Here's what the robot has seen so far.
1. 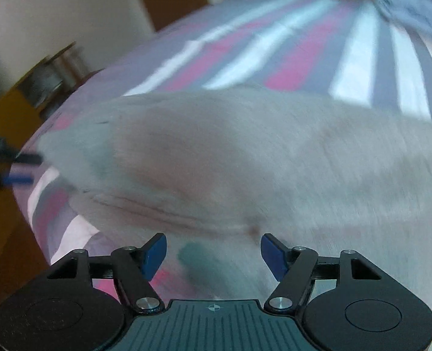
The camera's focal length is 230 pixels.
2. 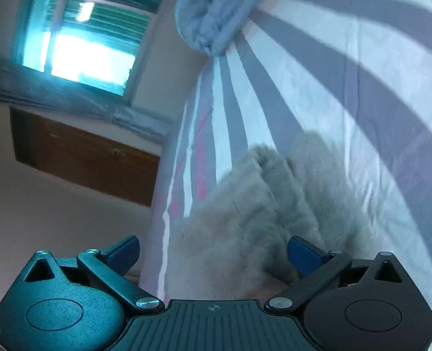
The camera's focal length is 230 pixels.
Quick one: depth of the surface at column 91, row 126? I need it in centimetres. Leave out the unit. 191.1
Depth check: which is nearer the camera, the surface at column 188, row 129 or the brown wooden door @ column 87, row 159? surface at column 188, row 129
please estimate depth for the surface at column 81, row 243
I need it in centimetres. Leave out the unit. 204.9
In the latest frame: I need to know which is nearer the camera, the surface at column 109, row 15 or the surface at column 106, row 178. surface at column 109, row 15
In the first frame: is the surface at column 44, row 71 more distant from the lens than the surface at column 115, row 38 No.
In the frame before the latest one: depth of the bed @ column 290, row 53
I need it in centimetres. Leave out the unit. 33.9
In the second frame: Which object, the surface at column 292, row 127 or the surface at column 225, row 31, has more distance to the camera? surface at column 225, row 31
